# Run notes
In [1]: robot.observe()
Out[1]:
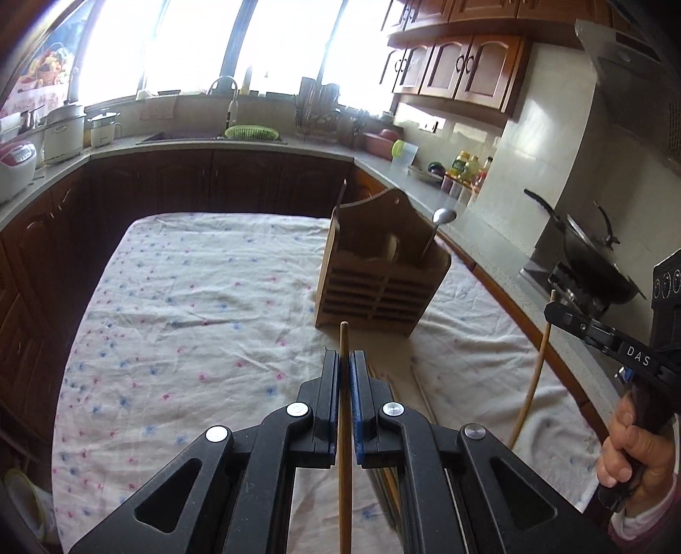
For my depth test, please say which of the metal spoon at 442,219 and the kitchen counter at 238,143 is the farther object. the kitchen counter
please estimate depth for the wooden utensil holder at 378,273 approximately 296 millimetres
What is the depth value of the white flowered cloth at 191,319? approximately 288 millimetres
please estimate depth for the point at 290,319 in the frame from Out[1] approximately 339 millimetres
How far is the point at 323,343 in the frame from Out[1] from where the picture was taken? approximately 322 millimetres
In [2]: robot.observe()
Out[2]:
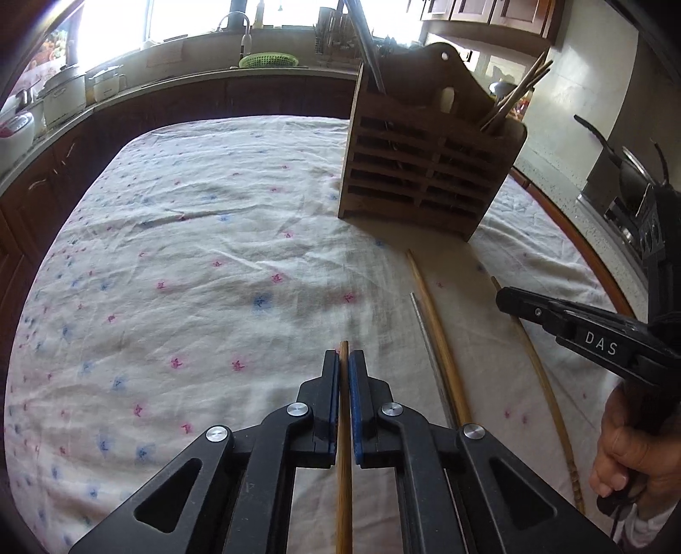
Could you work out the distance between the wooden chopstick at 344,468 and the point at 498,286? approximately 199 millimetres
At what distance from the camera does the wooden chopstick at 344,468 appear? approximately 106 millimetres
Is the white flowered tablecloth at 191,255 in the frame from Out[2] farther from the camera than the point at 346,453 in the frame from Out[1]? yes
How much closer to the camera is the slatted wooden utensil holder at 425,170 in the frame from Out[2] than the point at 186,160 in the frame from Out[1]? 743 millimetres
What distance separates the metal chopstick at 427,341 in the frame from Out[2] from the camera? approximately 163 millimetres
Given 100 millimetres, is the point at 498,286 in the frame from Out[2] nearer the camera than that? no
